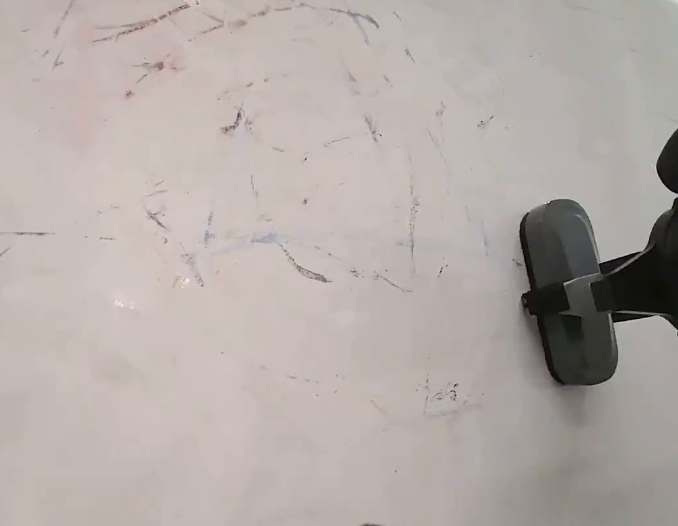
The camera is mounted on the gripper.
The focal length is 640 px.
**Less than 0.1 m between the lens and the spot at pixel (32, 89)?**
no

**What depth would a depth sensor at the camera report for the spot at pixel (400, 89)?**
In this image, the depth of the spot at pixel (400, 89) is roughly 0.428 m.

**the camera and the spot at pixel (465, 421) more than 0.24 m apart?**
yes

**Quick sanity check: the spot at pixel (316, 432) more than 0.64 m out from the camera?**
no

**How far away does the spot at pixel (406, 212) sit from the point where this was shot?**
The estimated depth of the spot at pixel (406, 212) from the camera is 0.406 m.

